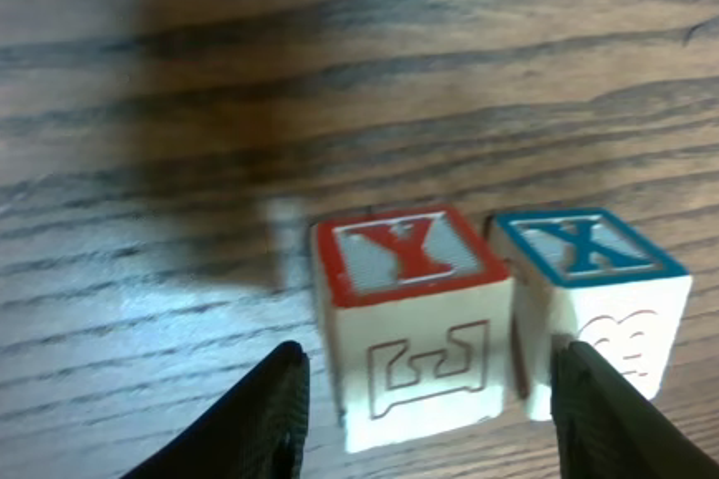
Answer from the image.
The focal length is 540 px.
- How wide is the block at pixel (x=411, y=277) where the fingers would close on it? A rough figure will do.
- 0.03 metres
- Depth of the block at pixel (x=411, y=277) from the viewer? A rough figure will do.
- Approximately 0.09 metres.
